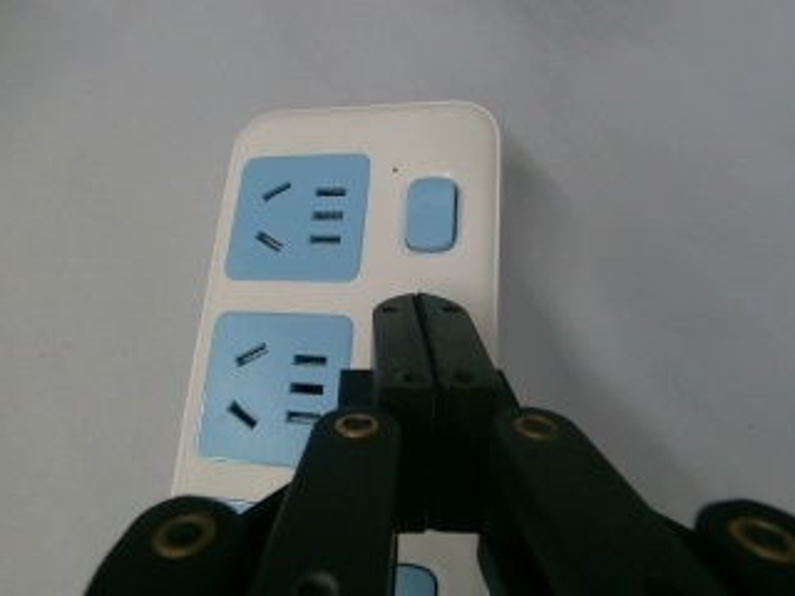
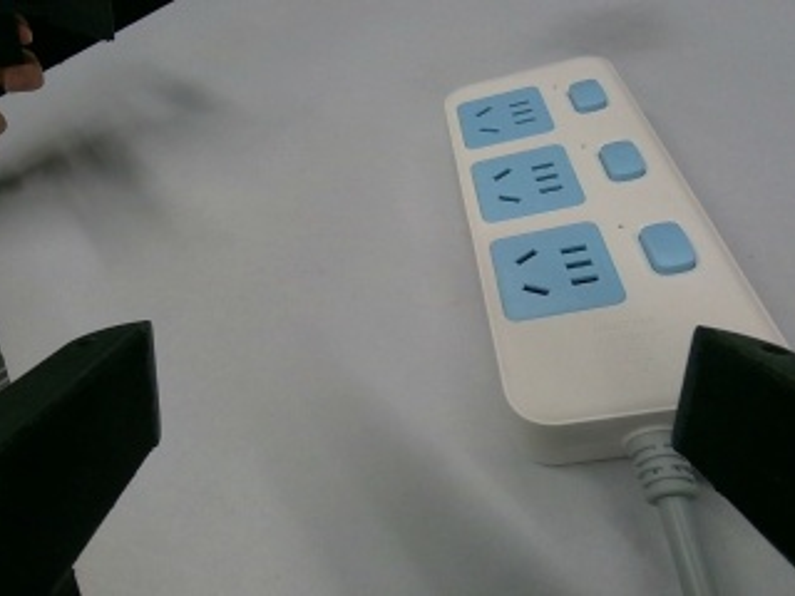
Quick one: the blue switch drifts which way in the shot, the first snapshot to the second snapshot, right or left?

Right

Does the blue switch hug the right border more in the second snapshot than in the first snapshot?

Yes

